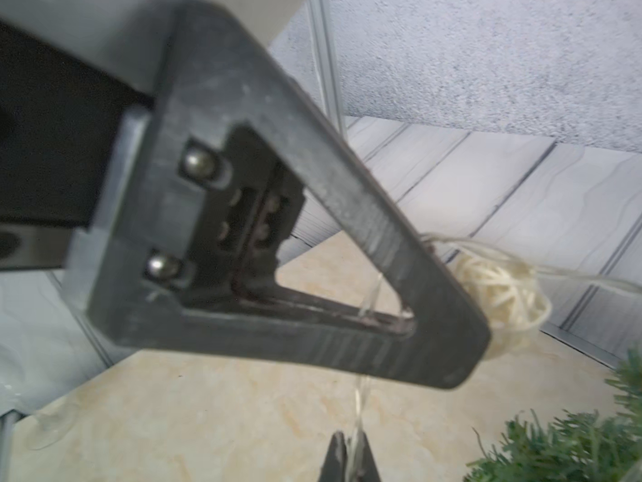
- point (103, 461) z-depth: 16.9 inches
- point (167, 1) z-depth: 1.9 inches
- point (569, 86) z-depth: 13.4 inches
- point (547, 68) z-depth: 13.8 inches
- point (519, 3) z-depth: 13.8 inches
